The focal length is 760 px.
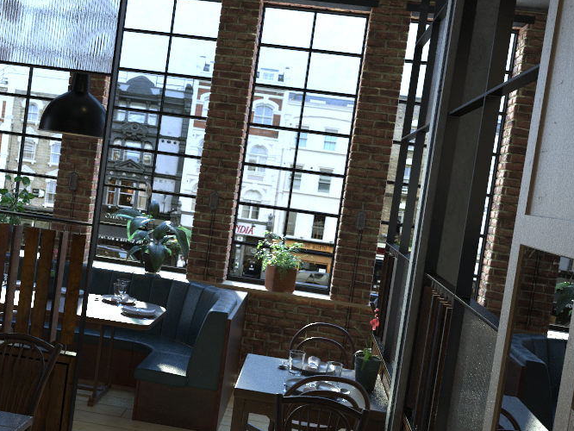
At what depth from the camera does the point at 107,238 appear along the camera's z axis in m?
6.63

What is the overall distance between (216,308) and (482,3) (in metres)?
2.73

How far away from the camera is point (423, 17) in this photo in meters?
4.86

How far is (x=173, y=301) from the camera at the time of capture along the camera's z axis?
6087 millimetres

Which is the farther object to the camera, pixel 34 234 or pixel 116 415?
pixel 116 415

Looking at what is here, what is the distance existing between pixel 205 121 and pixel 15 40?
10.8ft

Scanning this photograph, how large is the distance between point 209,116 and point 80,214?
1.37 metres

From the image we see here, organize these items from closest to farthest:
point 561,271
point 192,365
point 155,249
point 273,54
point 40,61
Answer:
point 561,271 → point 40,61 → point 192,365 → point 155,249 → point 273,54

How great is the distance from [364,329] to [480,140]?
3.95 meters

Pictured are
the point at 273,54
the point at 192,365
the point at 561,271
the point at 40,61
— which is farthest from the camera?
the point at 273,54

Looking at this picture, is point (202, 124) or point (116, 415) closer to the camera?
point (116, 415)

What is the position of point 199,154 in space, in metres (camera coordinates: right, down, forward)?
(-0.77, -0.53, 6.58)

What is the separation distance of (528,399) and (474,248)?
94 centimetres

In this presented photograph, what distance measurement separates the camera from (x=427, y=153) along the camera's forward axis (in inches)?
133

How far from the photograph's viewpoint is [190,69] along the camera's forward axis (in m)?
6.55

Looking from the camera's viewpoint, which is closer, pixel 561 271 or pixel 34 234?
pixel 561 271

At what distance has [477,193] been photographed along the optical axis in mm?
2525

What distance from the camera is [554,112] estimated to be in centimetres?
175

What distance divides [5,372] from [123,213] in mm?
3184

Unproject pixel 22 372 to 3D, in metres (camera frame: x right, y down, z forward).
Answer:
(-1.13, 0.67, 3.17)

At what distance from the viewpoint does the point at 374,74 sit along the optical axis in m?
6.21

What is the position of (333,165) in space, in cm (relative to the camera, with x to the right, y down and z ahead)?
(39, -42, 654)

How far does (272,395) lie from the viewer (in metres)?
3.59
